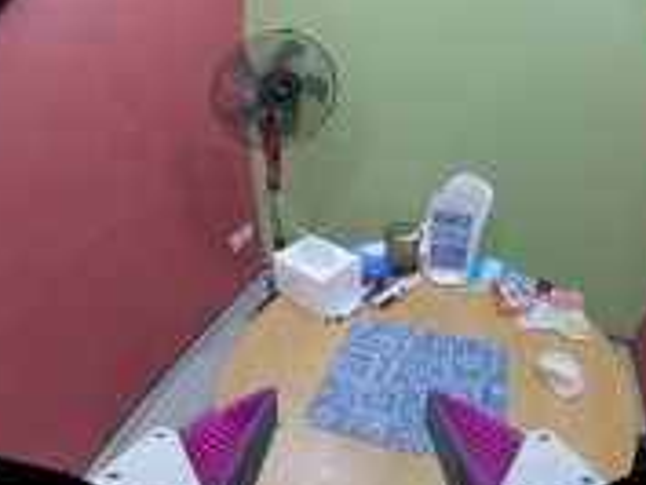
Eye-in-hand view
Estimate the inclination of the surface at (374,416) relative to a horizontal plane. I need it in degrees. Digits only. 0
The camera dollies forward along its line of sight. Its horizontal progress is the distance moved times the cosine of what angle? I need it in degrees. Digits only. 28
